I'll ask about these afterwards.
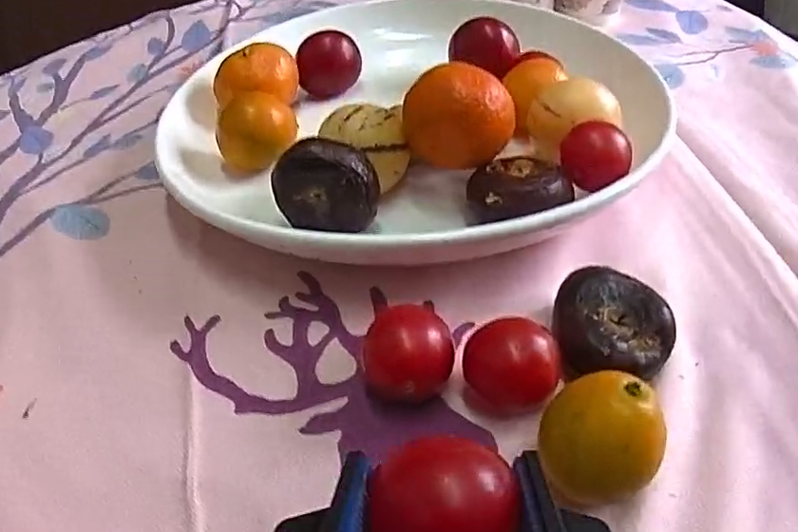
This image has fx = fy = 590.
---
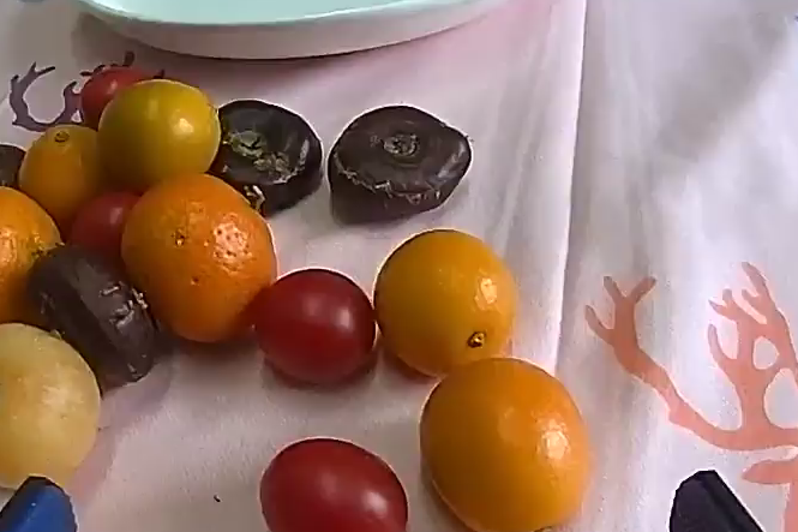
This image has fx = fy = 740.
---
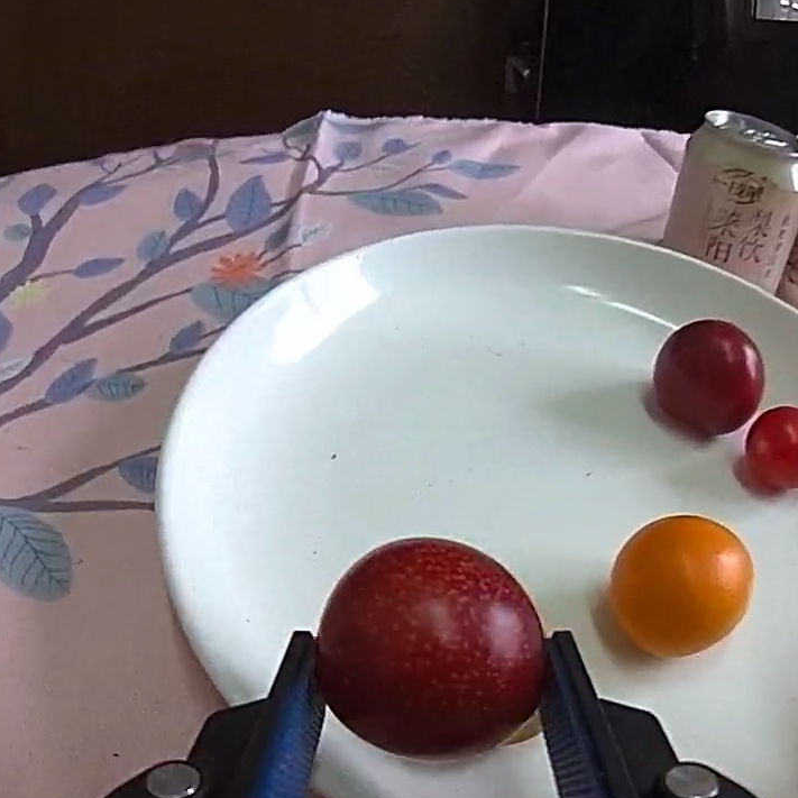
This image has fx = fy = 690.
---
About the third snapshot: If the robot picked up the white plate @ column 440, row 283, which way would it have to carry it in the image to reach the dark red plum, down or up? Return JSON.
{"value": "down"}
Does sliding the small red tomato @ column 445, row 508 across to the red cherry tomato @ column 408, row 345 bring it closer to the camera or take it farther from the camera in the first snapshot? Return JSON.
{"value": "farther"}
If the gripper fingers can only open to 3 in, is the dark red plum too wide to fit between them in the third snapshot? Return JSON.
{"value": false}
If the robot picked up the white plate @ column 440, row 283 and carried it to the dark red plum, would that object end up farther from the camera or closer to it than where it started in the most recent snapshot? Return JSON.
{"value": "closer"}
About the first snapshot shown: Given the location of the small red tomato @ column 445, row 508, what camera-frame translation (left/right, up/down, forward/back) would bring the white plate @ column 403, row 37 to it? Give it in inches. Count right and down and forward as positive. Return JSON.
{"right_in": 1.0, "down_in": 8.8, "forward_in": -9.8}
